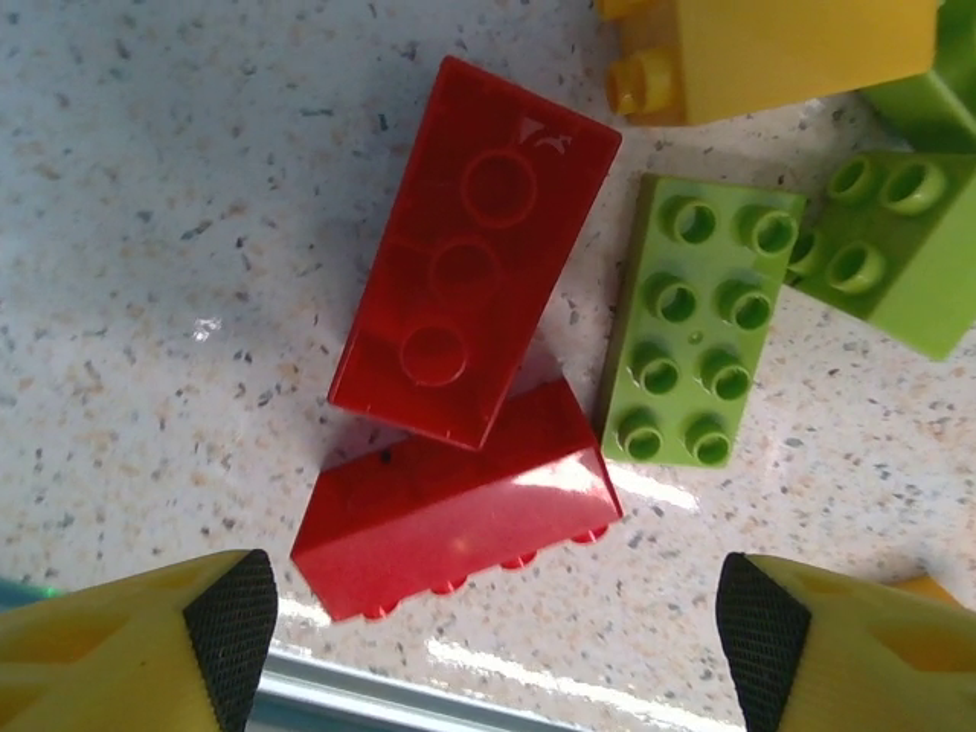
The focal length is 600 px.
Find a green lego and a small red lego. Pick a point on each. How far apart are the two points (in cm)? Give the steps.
Green lego: at (709, 243), depth ≈ 11.7 cm
Small red lego: at (507, 168), depth ≈ 9.9 cm
Offset in the image plane ≈ 4.2 cm
Depth offset = 11.7 − 9.9 = 1.8 cm
Distance = √(offset in the image plane² + depth offset²) = √(4.2² + 1.8²) = 4.6 cm
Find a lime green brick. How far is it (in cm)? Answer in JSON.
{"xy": [931, 107], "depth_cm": 10.4}
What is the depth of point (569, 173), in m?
0.10
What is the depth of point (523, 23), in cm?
11.1
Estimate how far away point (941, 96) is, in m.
0.10
